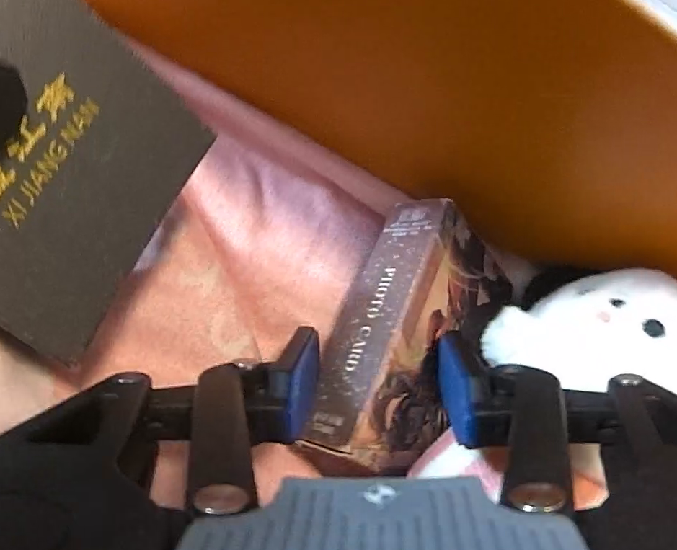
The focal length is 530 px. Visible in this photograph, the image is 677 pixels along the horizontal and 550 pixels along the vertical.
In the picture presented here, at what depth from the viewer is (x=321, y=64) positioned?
0.156 m

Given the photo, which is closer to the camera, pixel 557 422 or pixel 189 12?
pixel 557 422

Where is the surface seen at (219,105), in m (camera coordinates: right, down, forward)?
(-0.046, -0.063, 0.195)

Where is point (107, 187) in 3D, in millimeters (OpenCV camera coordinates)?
(-51, -18, 111)

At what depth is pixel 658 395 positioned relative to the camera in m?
0.079

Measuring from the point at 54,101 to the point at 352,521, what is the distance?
0.099 meters

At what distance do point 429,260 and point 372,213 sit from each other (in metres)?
0.061

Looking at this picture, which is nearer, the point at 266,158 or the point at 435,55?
the point at 435,55

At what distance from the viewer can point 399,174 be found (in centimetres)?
18.9

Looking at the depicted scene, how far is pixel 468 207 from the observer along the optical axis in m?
0.185

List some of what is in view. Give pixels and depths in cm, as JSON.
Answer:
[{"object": "orange box", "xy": [426, 76], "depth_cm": 13.7}, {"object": "photo card pack", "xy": [383, 328], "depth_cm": 13.3}, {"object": "pink bedspread", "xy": [260, 234], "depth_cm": 18.5}]

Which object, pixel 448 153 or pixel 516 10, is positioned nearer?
pixel 516 10

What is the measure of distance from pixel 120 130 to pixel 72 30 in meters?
0.028

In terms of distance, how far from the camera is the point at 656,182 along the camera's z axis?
12.4 centimetres

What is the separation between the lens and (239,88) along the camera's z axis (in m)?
0.192

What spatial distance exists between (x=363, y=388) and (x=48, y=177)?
8.4 centimetres

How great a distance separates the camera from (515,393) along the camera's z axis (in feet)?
0.285

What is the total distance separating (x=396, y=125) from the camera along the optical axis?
6.49 inches
